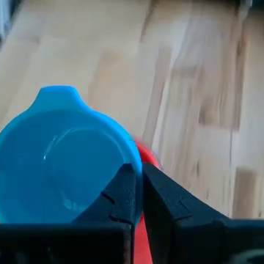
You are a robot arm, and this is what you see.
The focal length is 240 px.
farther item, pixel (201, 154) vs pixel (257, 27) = pixel (257, 27)
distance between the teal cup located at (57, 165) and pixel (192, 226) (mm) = 88
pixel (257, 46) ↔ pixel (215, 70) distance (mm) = 64
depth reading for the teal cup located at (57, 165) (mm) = 125
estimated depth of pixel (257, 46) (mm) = 305
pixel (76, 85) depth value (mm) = 289
